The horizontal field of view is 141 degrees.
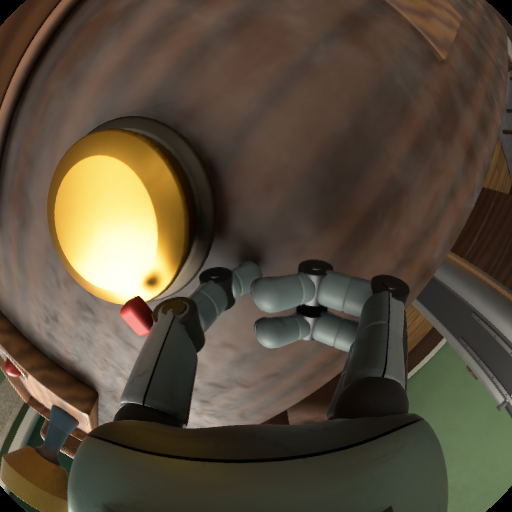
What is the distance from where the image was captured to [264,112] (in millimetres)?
97

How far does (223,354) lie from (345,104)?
0.687ft

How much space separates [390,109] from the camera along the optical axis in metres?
0.094

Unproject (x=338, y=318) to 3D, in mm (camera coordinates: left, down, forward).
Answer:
(-39, 29, 89)

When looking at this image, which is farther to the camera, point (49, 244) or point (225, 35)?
point (49, 244)

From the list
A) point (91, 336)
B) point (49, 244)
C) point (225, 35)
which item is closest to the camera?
point (225, 35)

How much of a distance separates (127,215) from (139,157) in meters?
0.027

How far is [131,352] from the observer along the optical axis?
6.47 inches

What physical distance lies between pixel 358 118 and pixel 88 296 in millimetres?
245

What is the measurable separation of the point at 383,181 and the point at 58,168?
199 mm

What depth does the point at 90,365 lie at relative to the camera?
0.583 feet

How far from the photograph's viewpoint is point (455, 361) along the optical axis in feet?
3.324

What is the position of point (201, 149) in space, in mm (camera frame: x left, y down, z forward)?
(31, -60, 103)

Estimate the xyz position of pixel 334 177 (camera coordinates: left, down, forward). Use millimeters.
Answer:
(-48, -48, 113)

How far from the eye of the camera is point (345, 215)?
12.3cm

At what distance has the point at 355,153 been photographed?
10.7 centimetres

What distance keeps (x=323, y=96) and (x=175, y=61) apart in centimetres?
9.2

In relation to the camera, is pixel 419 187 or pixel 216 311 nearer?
pixel 216 311

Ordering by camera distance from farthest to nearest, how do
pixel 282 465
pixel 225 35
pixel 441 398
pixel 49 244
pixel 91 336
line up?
pixel 441 398 → pixel 91 336 → pixel 49 244 → pixel 225 35 → pixel 282 465

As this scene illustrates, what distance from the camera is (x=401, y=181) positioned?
115mm

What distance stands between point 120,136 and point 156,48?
0.076m

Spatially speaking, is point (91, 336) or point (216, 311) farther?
point (91, 336)

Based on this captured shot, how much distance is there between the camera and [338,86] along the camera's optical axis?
0.090 m
